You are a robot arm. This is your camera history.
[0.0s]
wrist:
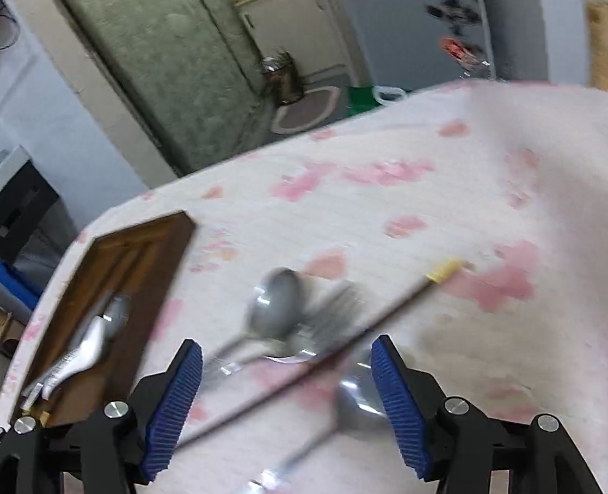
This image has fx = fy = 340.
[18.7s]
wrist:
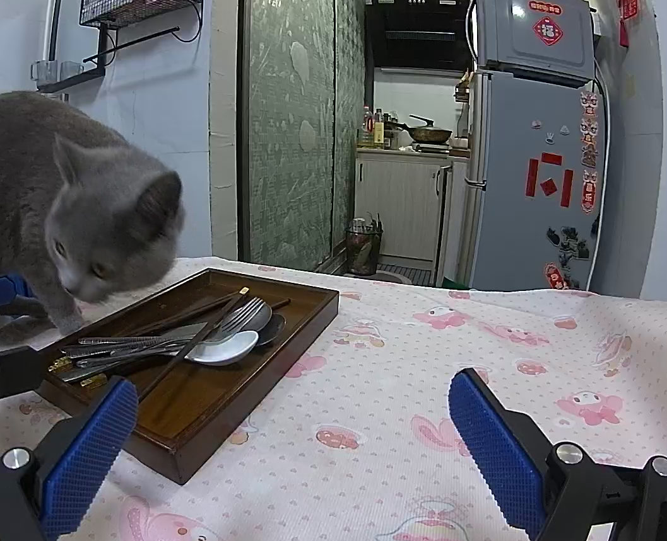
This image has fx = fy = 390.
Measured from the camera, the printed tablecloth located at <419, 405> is 28 centimeters away.
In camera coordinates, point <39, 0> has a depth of 88 centimeters.
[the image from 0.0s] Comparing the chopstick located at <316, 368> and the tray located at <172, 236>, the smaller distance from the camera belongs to the chopstick.
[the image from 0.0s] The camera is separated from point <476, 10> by 61 centimeters.
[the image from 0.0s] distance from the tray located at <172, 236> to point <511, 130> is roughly 32 centimeters
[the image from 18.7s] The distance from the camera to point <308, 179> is 171 centimeters.
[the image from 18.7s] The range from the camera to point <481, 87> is 89 centimeters.
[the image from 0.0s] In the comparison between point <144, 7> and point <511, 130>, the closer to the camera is point <511, 130>.
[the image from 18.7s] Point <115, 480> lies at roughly 18 centimeters from the camera.
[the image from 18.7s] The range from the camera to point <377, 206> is 242 centimeters.
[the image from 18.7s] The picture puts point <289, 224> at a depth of 159 centimeters.
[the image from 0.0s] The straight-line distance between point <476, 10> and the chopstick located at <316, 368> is 91 centimeters.
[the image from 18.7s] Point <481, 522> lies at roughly 17 centimeters from the camera.
